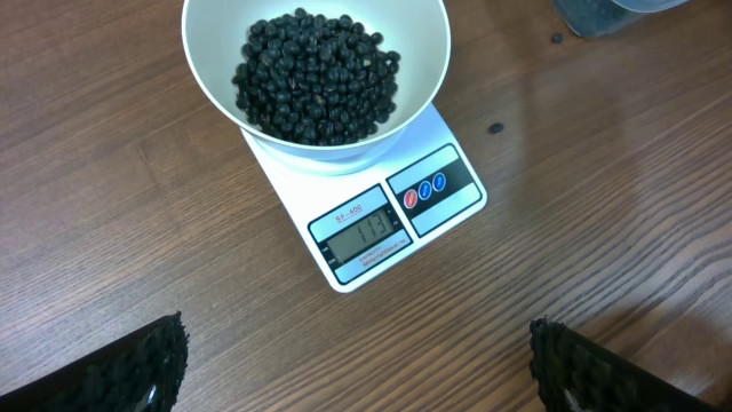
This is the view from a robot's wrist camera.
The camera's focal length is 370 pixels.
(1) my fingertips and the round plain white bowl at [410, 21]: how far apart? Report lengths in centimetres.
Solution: 25.4 centimeters
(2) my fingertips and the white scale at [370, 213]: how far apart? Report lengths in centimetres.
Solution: 20.2 centimeters
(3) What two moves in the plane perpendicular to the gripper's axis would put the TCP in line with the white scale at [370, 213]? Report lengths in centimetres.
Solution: 0.3 centimeters to the right / 6.3 centimeters down
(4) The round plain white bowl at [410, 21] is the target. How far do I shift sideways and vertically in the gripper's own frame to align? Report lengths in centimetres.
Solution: 3.2 centimeters to the right / 7.5 centimeters up
